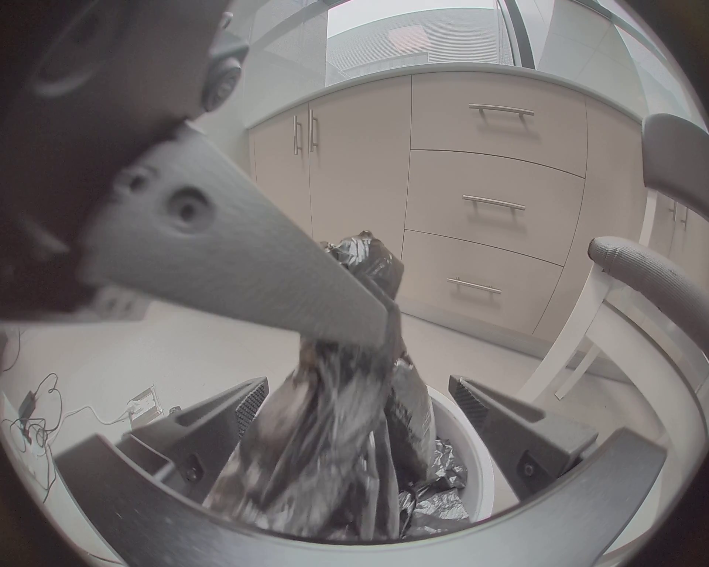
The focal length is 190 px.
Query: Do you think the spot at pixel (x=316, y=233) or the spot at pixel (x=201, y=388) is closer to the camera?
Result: the spot at pixel (x=201, y=388)
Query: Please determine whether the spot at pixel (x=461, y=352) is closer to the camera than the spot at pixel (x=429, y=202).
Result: nope
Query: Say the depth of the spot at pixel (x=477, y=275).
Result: 47.7 centimeters
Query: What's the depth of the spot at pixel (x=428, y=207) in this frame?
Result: 47.9 centimeters
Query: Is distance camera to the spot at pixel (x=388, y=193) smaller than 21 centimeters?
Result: nope
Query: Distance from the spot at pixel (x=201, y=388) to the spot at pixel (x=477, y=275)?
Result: 82.8 centimeters
